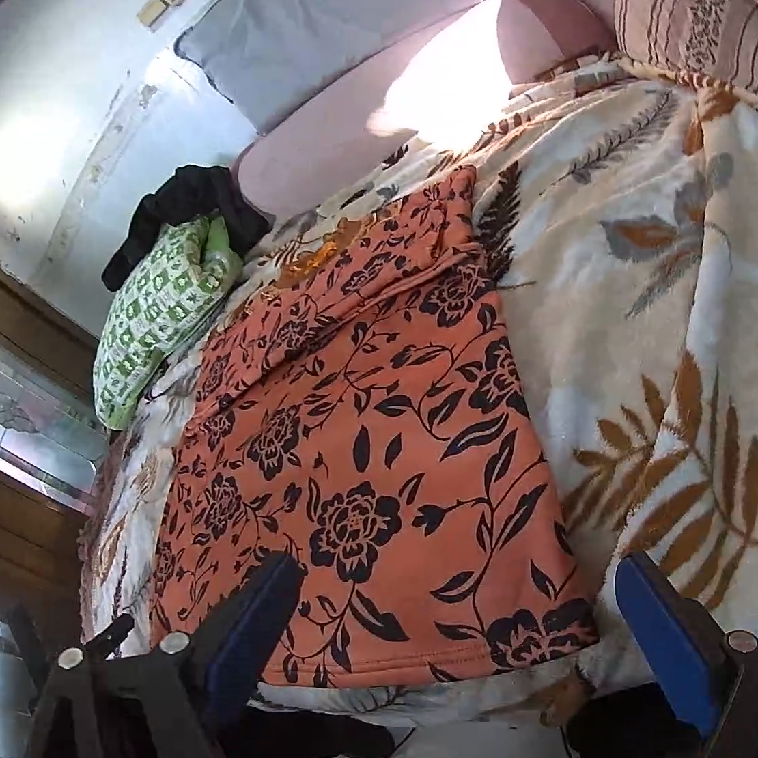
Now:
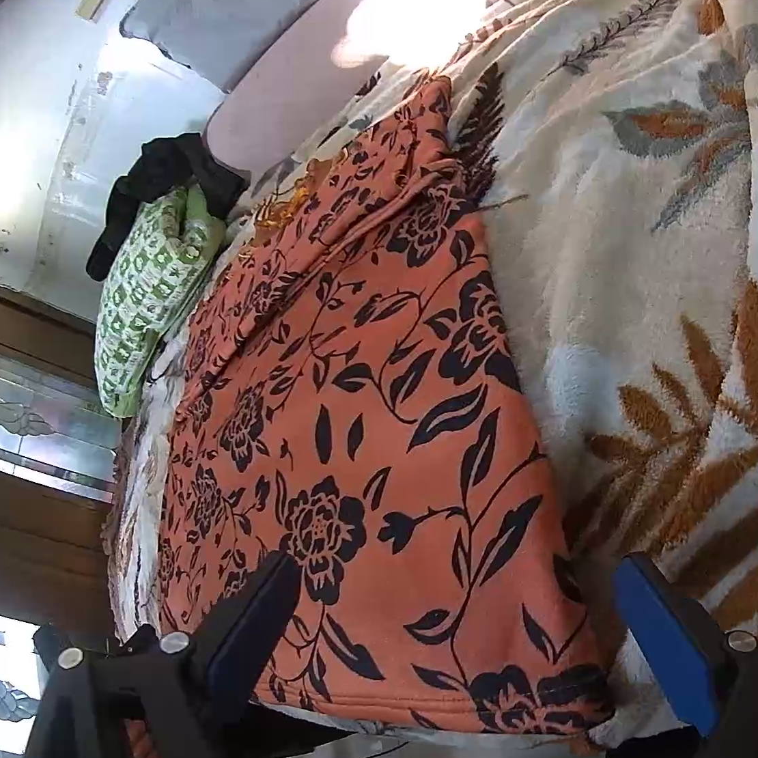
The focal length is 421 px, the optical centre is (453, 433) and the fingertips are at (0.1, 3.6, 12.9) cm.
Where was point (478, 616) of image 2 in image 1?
[496, 573]
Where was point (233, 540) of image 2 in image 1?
[254, 538]
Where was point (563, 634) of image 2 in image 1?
[561, 576]
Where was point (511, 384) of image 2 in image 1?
[525, 414]
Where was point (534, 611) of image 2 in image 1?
[539, 563]
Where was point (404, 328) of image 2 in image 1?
[439, 372]
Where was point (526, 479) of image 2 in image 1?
[535, 474]
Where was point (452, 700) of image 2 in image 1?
[469, 648]
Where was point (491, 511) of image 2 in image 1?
[508, 497]
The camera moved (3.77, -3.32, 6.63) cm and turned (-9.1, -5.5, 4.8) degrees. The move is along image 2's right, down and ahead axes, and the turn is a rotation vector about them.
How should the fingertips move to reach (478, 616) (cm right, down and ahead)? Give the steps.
In image 1: (496, 573)
Lens distortion: small
Corrected for the turn = (496, 573) rotated by (9.1, 5.5, -4.8) degrees = (544, 498)
Disparity in y = 498 − 616 = -118 px
Pixels from centre = 498 − 433 = 65 px
Depth = (focal length × move down − pixels from centre × move ahead) ÷ disparity = (421 × (-3.32) − 65 × 6.63) ÷ (-118) = (-1397.72 − 430.95) ÷ (-118) = -1828.67 ÷ (-118) = 15.5 cm
Right of the camera ≈ 1.0 cm
Down from the camera ≈ 7.2 cm
Offset = (right, down, depth) − fingertips = (1.0, 7.2, 15.5) − (0.1, 3.6, 12.9) = (0.9, 3.6, 2.6) cm
Is that point where the fingertips would close? no
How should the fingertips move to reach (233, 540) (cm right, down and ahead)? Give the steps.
In image 1: (254, 538)
Lens distortion: too large to triangulate
Depth ≈ 28.8 cm
Right of the camera ≈ -17.2 cm
Down from the camera ≈ 8.3 cm
Offset = (right, down, depth) − fingertips = (-17.2, 8.3, 28.8) − (0.1, 3.6, 12.9) = (-17.3, 4.7, 15.9) cm
Is that point where the fingertips would close? no
